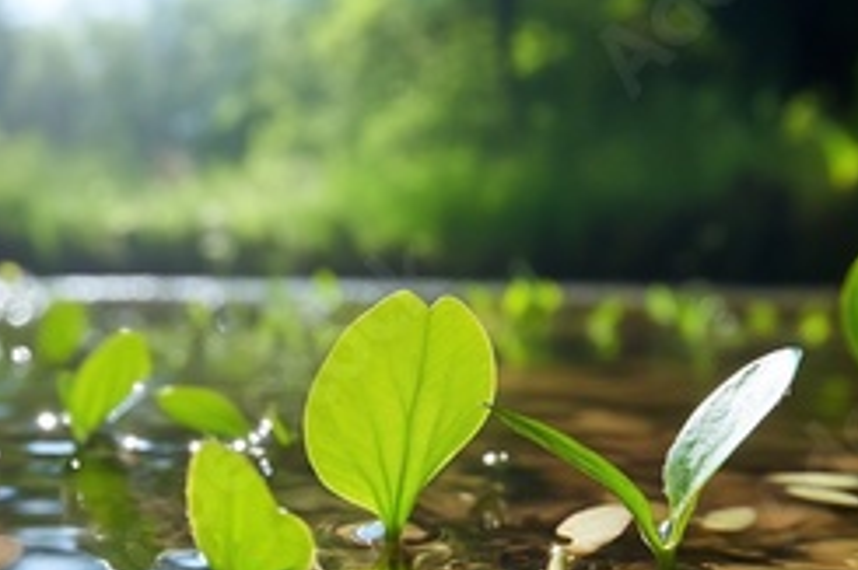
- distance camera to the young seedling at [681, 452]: 181 millimetres
